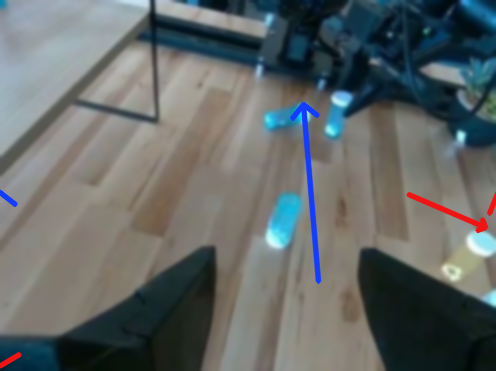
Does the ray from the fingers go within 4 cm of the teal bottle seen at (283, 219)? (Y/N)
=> N
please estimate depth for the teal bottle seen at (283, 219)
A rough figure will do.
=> The teal bottle seen at (283, 219) sits about 36 cm away.
